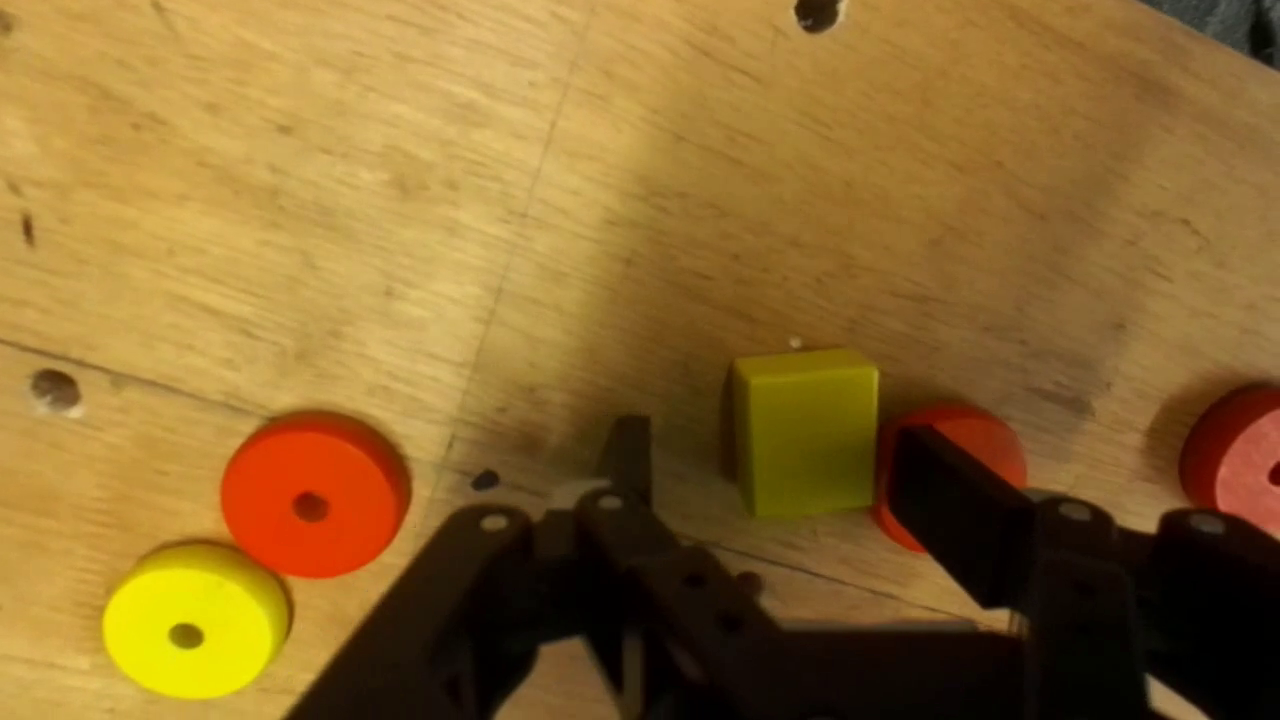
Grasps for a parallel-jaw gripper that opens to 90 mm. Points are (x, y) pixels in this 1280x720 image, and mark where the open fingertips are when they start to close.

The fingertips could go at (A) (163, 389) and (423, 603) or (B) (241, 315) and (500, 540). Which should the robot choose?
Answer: A

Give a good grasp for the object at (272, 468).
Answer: [[192, 420], [437, 555]]

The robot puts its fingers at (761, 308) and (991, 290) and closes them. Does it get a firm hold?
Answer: No

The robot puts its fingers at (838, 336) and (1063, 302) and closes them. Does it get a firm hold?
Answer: No

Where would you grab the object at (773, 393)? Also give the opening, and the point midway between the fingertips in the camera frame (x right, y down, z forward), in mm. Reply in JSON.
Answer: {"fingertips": [[683, 436], [904, 410]], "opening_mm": 50, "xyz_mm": [34, 13, 164]}

